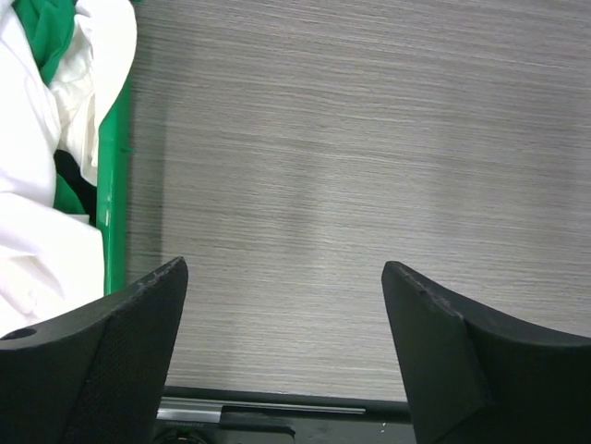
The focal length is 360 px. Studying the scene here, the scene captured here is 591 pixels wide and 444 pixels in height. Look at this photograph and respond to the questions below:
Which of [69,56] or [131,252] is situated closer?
[69,56]

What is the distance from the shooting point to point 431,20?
12.81 inches

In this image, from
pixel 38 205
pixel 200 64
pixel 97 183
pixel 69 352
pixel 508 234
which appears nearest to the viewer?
pixel 69 352

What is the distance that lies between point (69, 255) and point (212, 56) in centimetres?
19.7

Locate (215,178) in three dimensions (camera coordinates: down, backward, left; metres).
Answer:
(-0.040, -0.318, 0.071)

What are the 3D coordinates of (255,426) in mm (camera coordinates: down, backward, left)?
(186, -331, 38)

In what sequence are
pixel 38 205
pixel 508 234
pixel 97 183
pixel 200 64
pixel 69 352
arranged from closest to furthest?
pixel 69 352 → pixel 38 205 → pixel 97 183 → pixel 200 64 → pixel 508 234

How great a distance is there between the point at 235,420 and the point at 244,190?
0.210 m

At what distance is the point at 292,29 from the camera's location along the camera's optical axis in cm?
31.6

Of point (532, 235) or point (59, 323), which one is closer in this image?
point (59, 323)

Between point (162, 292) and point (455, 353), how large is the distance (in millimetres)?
91

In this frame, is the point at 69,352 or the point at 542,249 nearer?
the point at 69,352

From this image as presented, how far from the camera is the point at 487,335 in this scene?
0.074 m

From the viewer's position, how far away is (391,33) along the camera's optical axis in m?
0.323

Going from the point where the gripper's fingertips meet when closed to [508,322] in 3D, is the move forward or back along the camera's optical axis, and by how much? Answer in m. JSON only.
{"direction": "back", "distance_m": 0.065}

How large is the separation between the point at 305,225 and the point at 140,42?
0.693 ft

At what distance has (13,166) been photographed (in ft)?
0.746

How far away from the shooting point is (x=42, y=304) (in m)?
0.226

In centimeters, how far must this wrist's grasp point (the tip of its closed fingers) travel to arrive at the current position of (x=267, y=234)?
17.6

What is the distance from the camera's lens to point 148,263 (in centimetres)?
31.6

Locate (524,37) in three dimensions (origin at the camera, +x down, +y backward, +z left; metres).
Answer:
(-0.173, -0.333, -0.212)

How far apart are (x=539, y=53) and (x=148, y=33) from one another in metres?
0.355

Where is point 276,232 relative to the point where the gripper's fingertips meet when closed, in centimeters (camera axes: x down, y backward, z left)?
(-1.1, -17.5, 1.4)

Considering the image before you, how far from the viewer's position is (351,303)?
0.333 metres

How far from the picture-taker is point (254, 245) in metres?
0.323

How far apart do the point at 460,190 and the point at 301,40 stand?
198 mm

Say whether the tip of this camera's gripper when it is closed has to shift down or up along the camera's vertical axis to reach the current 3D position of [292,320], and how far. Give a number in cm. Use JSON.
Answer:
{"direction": "down", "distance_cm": 6.9}
